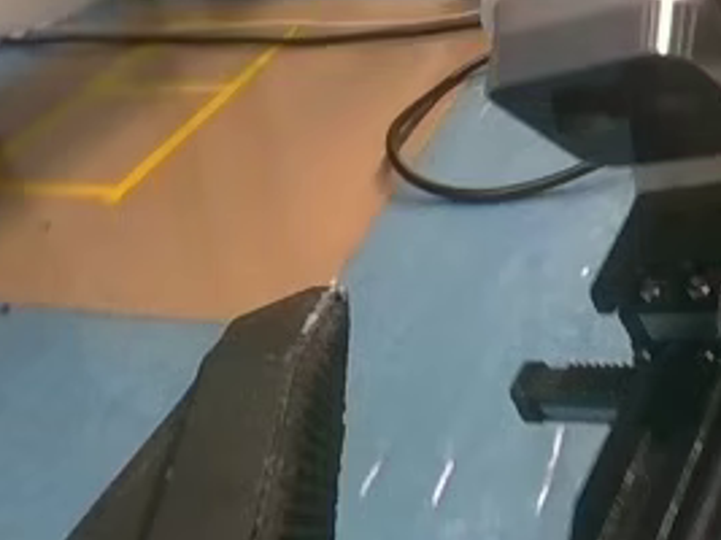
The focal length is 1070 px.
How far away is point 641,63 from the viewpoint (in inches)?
6.61

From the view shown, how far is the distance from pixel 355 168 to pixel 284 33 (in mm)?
254

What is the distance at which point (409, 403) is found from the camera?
390 mm

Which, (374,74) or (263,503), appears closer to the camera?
(263,503)

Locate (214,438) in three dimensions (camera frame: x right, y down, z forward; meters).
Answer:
(-0.010, 0.012, 0.077)

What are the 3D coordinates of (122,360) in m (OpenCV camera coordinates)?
(-0.098, 0.038, 0.449)

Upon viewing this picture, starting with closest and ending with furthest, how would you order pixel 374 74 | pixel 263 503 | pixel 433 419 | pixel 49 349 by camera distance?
pixel 263 503 < pixel 433 419 < pixel 49 349 < pixel 374 74

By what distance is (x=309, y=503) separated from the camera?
0.081 m

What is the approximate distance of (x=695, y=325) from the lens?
195 mm

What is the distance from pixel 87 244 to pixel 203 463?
1.602 ft

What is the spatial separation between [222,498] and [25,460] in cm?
35.6

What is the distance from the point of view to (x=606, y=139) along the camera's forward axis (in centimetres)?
19.5

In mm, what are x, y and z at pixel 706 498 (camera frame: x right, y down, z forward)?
(57, 37, 170)

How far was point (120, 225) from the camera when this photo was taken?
1.830 feet

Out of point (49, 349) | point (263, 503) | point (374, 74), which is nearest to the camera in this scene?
point (263, 503)

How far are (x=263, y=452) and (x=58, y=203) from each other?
1.786 feet

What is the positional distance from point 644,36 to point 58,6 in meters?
0.838

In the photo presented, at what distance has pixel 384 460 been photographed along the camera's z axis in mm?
367

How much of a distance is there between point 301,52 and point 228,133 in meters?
0.133

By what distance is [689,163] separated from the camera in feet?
0.654

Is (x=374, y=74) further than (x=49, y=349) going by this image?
Yes

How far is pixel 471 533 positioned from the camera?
1.082 ft
